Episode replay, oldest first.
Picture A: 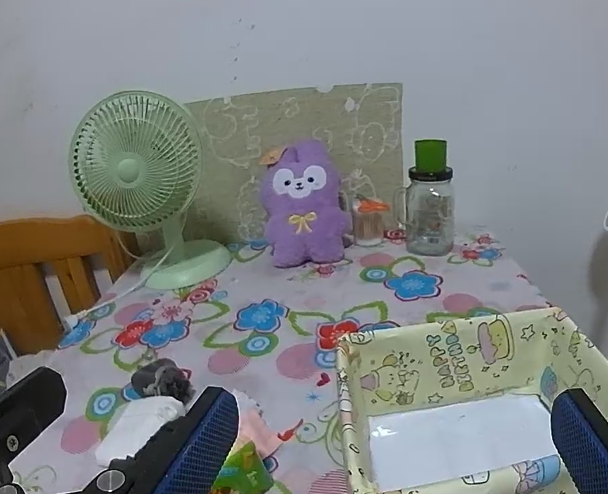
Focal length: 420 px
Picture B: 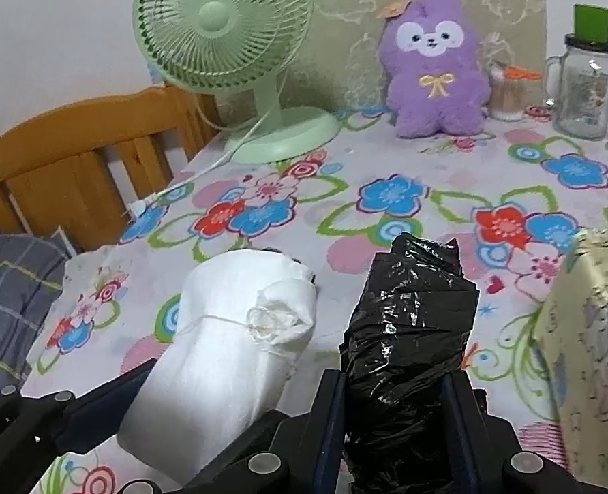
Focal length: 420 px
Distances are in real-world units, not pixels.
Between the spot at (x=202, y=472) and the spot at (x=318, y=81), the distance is sixty-five centimetres.
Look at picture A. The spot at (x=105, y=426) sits thirty-nine centimetres from the camera.
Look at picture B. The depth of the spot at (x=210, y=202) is fifty centimetres.
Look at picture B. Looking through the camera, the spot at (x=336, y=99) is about sixty-seven centimetres away.
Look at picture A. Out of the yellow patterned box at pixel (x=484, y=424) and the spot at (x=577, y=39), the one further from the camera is the spot at (x=577, y=39).
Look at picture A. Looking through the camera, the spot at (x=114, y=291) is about seventy centimetres away.
